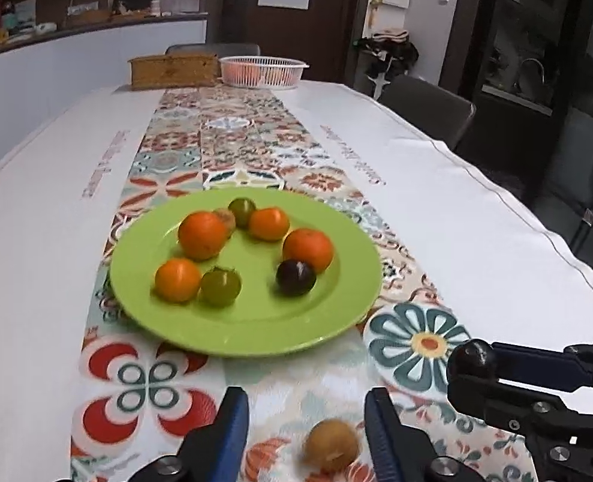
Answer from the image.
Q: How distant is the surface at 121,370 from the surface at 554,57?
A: Approx. 3503mm
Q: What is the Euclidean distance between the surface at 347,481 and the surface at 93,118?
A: Approx. 825mm
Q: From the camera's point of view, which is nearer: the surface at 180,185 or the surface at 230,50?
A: The surface at 180,185
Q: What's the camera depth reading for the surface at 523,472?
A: Approx. 165mm
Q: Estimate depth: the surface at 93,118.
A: Approx. 699mm
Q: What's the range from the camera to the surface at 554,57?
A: Approx. 2271mm
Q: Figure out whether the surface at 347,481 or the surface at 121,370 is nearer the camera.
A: The surface at 347,481
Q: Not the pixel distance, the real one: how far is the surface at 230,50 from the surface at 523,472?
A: Approx. 1429mm
